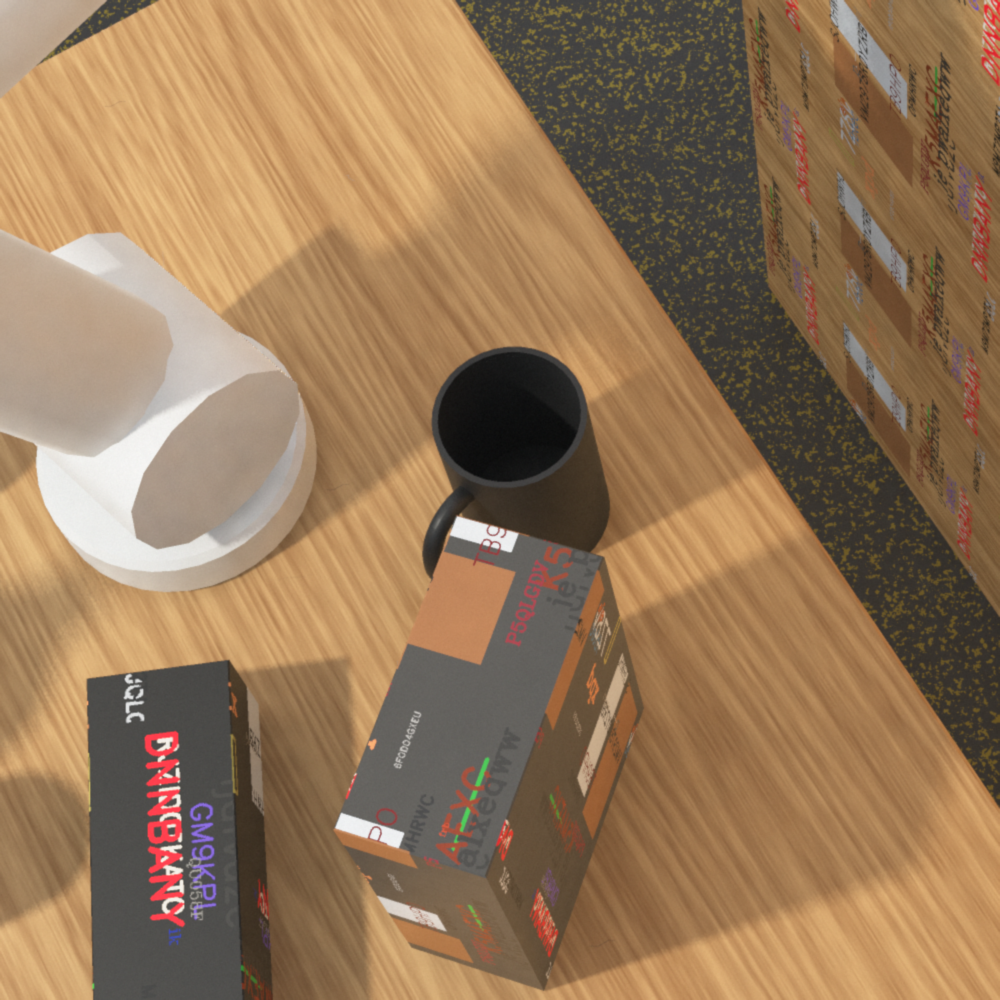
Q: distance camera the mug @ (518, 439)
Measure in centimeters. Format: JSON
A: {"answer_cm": 134}
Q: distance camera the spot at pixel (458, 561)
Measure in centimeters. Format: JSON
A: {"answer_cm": 112}
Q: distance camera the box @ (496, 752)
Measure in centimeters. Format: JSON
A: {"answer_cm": 108}
